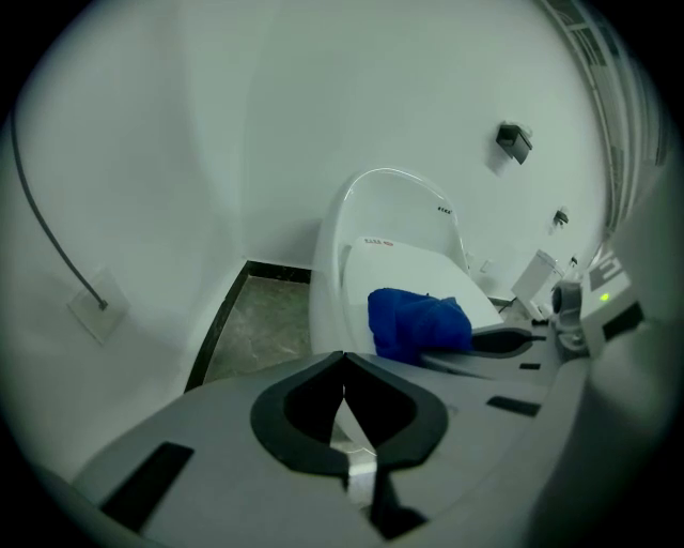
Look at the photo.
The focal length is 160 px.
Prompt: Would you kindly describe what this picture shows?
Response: A fisheye view past a gripper shows a bunched blue cloth on a white toilet-like fixture in a white-walled room.

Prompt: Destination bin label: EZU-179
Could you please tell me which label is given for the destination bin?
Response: EZU-179

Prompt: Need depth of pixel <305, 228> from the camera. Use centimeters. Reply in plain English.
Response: 68.3cm from the camera.

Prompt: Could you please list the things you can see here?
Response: A gripper, a blue cloth, a white toilet-like fixture, a wall plate with a cable, and dark wall-mounted fittings.

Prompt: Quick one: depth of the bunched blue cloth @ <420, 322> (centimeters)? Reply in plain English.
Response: The camera is 12.1cm from the bunched blue cloth @ <420, 322>.

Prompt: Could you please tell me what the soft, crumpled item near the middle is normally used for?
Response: Wiping or cleaning surfaces

